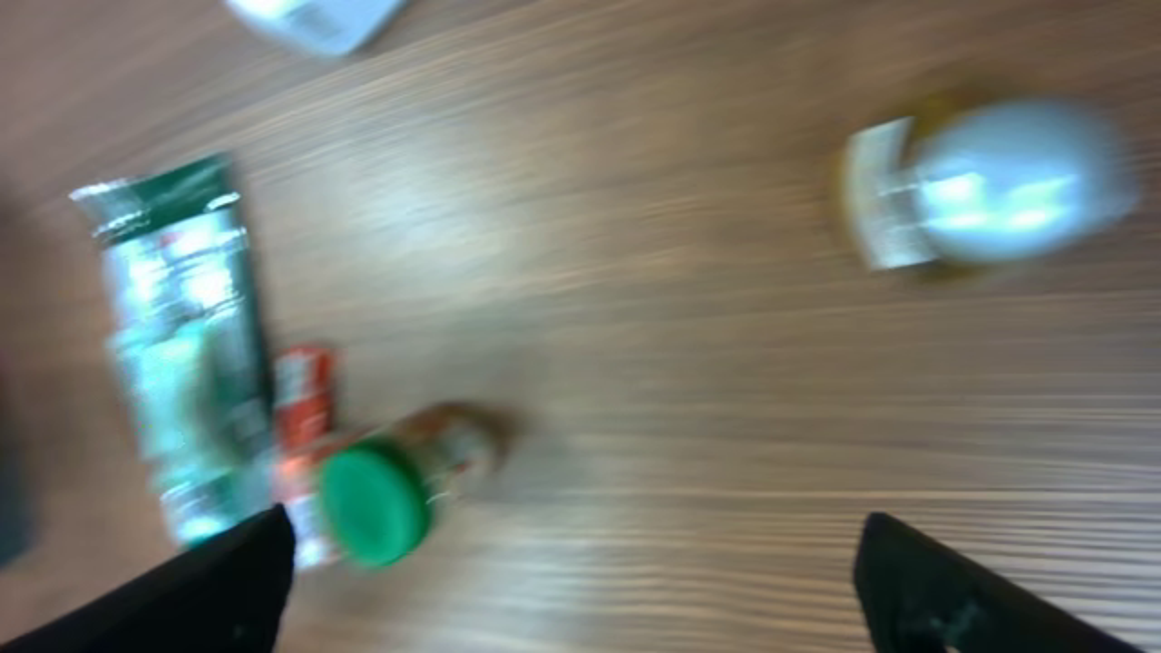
object length the jar located at x=418, y=461: 10.1 cm.
the jar located at x=418, y=461 width estimate: 5.6 cm.
direct distance the jar located at x=418, y=461–the green packet located at x=187, y=347: 21.3 cm.
